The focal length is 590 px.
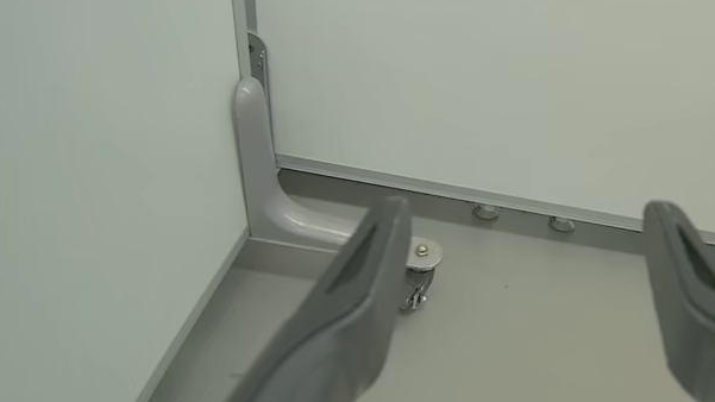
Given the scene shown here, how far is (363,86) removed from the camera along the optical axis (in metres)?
0.68

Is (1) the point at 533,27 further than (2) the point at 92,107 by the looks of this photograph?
Yes

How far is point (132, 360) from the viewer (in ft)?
1.62

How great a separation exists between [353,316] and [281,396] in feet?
0.05

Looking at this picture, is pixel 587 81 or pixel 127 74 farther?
pixel 587 81

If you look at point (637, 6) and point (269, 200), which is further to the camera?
point (269, 200)

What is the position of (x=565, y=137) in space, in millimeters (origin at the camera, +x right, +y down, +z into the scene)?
(245, -77, 651)

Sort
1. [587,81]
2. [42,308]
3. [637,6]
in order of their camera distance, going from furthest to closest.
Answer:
1. [587,81]
2. [637,6]
3. [42,308]

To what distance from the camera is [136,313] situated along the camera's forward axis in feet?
1.59

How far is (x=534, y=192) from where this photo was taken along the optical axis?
0.71 metres

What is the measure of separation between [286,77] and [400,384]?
364 mm

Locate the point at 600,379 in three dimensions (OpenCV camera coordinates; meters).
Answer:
(0.268, 0.201, 0.608)

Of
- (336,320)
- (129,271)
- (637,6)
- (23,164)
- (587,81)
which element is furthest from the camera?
(587,81)

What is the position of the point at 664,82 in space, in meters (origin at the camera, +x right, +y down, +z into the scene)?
(0.334, -0.132, 0.577)

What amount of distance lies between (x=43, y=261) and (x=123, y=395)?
6.39 inches

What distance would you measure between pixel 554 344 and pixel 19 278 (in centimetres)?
51.1

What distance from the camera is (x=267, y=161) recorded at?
2.034 ft

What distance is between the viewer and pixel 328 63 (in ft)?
2.21

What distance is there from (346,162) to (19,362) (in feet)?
1.45

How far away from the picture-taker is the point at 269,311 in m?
0.69

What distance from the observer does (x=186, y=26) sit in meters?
0.47

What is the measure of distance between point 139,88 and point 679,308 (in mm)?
406

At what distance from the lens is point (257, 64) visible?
0.69m
